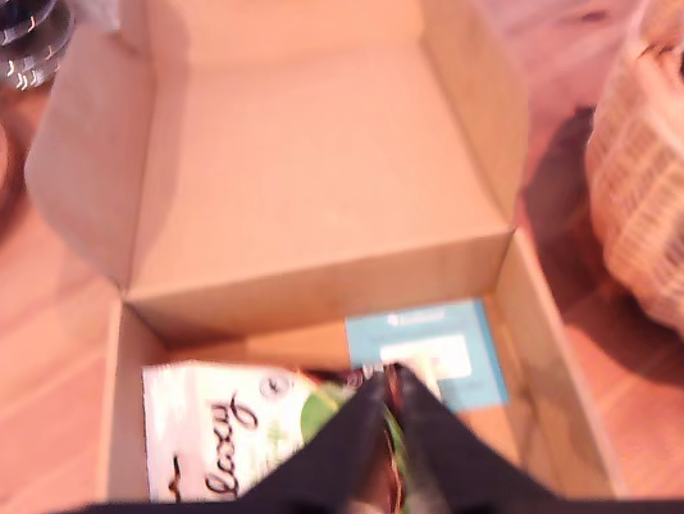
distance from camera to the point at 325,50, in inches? approx. 15.3 in
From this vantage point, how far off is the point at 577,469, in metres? approx. 0.252 m
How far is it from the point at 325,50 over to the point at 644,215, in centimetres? approx. 22.8 cm
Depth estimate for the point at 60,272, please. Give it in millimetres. approx. 367 mm
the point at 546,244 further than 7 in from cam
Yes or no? yes
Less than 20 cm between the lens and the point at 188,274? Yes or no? no
